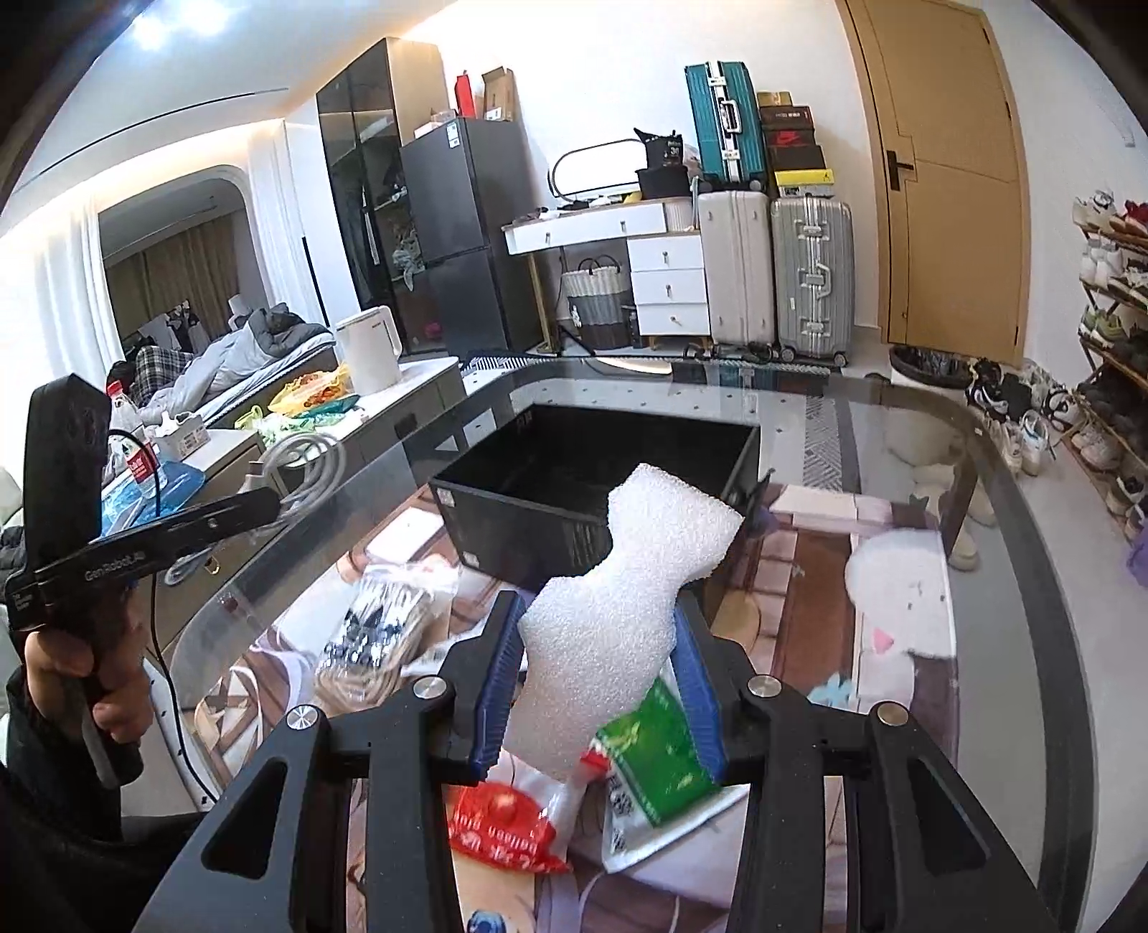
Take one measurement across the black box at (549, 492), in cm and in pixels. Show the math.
True span ~ 19.5 cm
Endpoints: (447, 531), (731, 424)
Span in pixels = sqrt((731 - 447)**2 + (531 - 424)**2) = 303 px
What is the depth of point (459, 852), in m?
0.128
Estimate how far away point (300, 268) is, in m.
2.434
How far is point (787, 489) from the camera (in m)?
0.327
